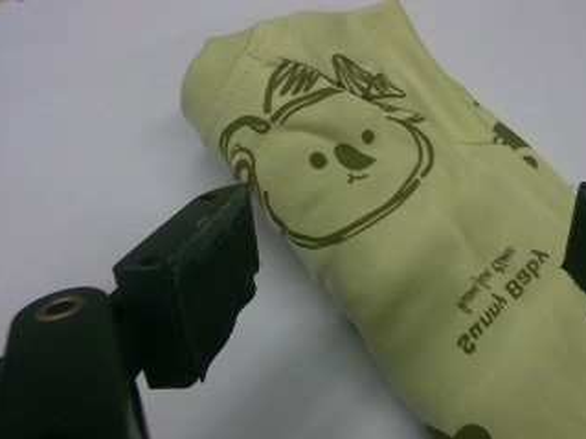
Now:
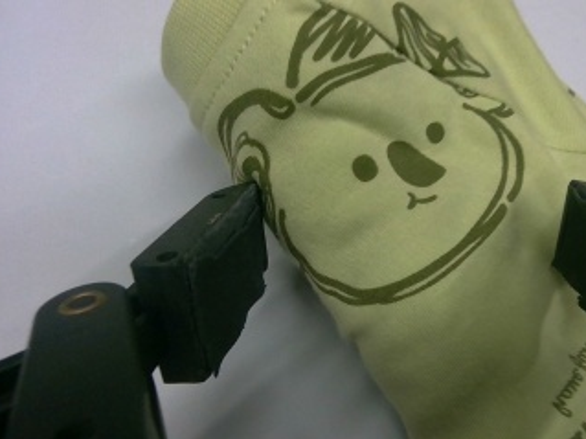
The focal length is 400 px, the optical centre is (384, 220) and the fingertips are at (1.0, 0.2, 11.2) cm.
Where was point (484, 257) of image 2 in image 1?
[404, 212]
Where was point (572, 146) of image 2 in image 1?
[473, 140]
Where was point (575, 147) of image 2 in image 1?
[476, 141]
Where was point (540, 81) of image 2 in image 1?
[448, 97]
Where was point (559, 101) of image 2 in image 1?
[462, 110]
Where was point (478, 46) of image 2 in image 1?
[399, 77]
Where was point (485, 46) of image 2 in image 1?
[405, 76]
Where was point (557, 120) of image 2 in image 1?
[461, 123]
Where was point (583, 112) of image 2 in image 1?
[482, 117]
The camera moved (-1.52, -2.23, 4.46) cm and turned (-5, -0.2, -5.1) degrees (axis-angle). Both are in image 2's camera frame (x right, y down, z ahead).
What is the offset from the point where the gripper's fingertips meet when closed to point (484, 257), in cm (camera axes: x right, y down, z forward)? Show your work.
In image 1: (404, 212)
Lens distortion: small
Corrected for the turn = (404, 212) rotated by (5, 0.2, 5.1) degrees = (408, 179)
Disparity in y = 179 - 257 = -78 px
Pixels from centre = 179 - 220 = -41 px
Depth = (focal length × move down - pixels from centre × move ahead) / disparity = (400 × (-2.23) - (-41) × 4.46) / (-78) = (-892 - (-182.86)) / (-78) = -709.14 / (-78) = 9.1 cm
Right of the camera = (x - centre x) × depth / focal length = (484 - 384) × 9.1 / 400 = 2.3 cm
Down from the camera = (y - centre y) × depth / focal length = (257 - 220) × 9.1 / 400 = 0.8 cm
From the fingertips = (right, down, depth) - fingertips = (2.3, 0.8, 9.1) - (1.0, 0.2, 11.2) = (1.3, 0.6, -2.1) cm
Between the fingers? yes
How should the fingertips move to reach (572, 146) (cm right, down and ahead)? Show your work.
In image 1: (473, 140)
Lens distortion: small
Corrected for the turn = (473, 140) rotated by (5, 0.2, 5.1) degrees = (485, 111)
Disparity in x = 485 - 572 = -87 px
Pixels from centre = 485 - 384 = 101 px
Depth = (focal length × move right - pixels from centre × move ahead) / disparity = (400 × (-1.52) - 101 × 4.46) / (-87) = (-608 - 450.46) / (-87) = -1058.46 / (-87) = 12.2 cm
Right of the camera = (x - centre x) × depth / focal length = (572 - 384) × 12.2 / 400 = 5.7 cm
Down from the camera = (y - centre y) × depth / focal length = (146 - 220) × 12.2 / 400 = -2.3 cm
From the fingertips = (right, down, depth) - fingertips = (5.7, -2.3, 12.2) - (1.0, 0.2, 11.2) = (4.7, -2.5, 1.0) cm
Between the fingers? no
